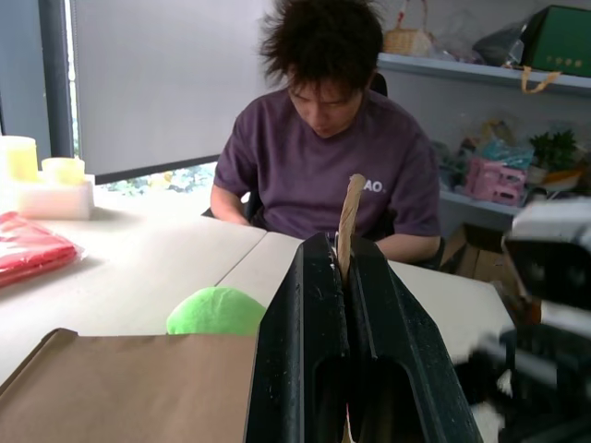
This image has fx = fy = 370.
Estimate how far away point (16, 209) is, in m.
0.542
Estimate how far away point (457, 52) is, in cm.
143.3
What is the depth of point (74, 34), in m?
0.854
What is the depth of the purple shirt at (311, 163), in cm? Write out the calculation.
Real size ≈ 54.4 cm
Edge pixels: (217, 165), (435, 161)
Size in the image = √((435 - 217)² + (165 - 161)²) = 218 px
Distance = focal length × real size / size in the image = 370 × 54.4 / 218 = 92.3 cm
